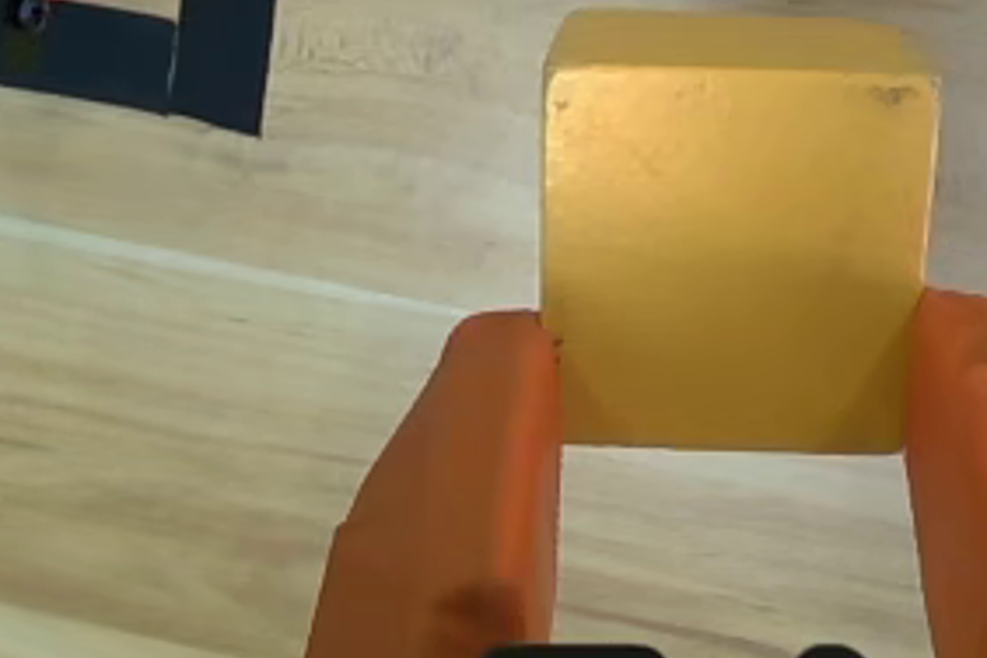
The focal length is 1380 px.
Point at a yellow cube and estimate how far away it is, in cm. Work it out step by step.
Location: (733, 155)
Endpoints: (730, 445), (745, 18)
Size in the image = sqrt((745 - 730)^2 + (445 - 18)^2) = 427 px
Real size: about 4.7 cm
Distance from the camera = focal length * real size / size in the image = 1380 * 4.7 / 427 = 15.2 cm
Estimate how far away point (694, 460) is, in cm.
28.6
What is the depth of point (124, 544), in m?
0.306
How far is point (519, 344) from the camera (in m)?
0.138
